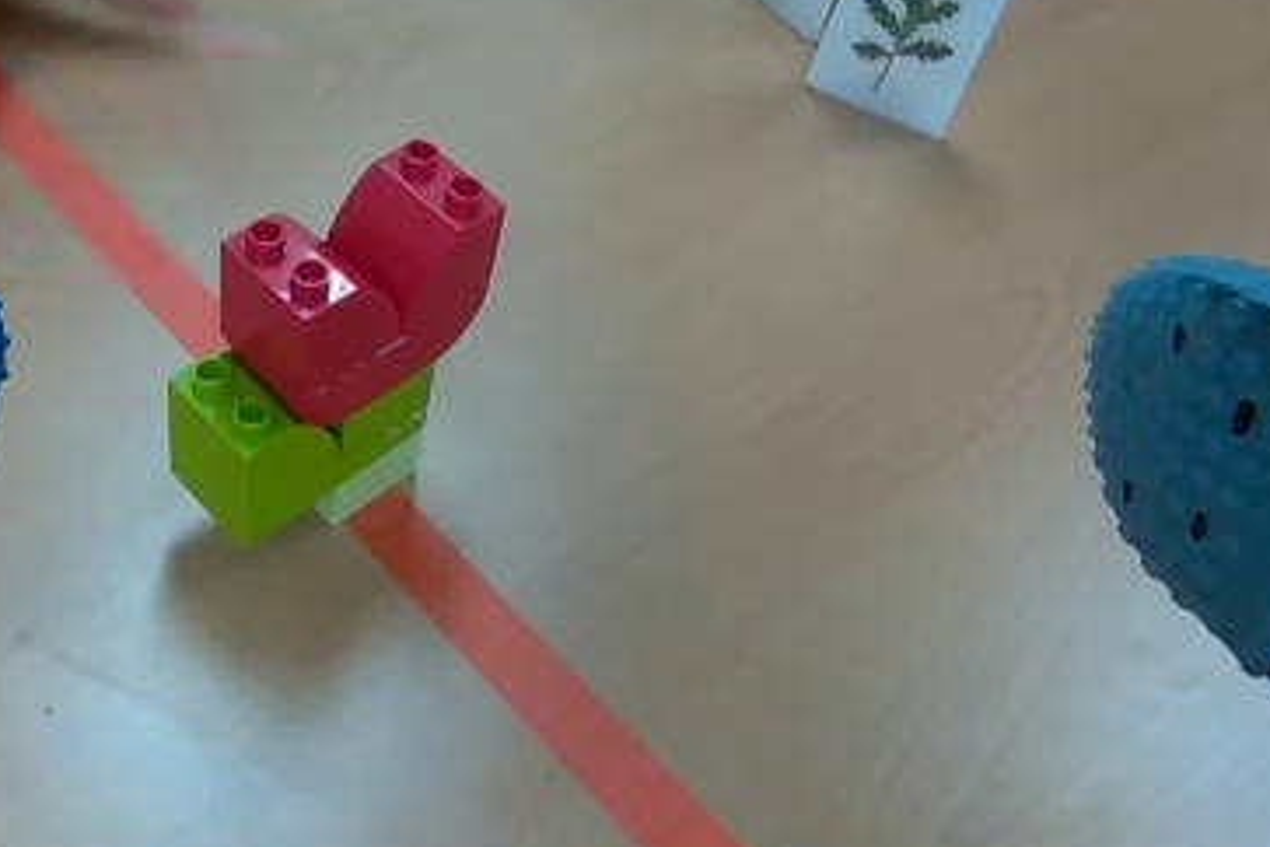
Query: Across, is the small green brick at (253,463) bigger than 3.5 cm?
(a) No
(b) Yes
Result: (b) Yes
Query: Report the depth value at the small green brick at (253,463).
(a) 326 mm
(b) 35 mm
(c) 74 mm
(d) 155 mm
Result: (a) 326 mm
